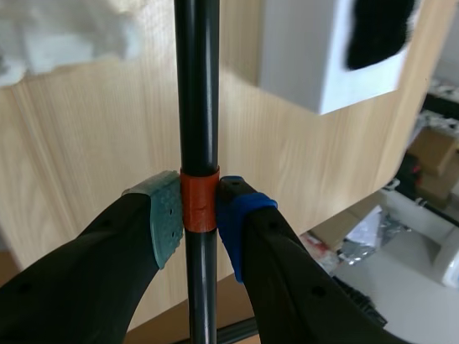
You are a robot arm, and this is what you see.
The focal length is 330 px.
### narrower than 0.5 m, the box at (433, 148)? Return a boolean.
true

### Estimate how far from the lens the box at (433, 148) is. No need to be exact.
194 cm

